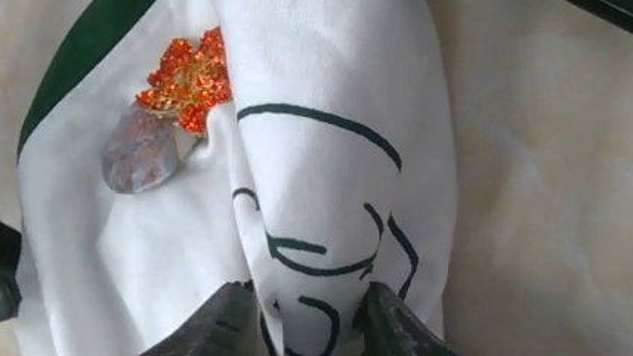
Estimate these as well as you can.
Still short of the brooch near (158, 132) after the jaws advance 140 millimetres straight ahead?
No
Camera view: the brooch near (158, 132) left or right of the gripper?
left
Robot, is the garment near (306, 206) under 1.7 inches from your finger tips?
Yes
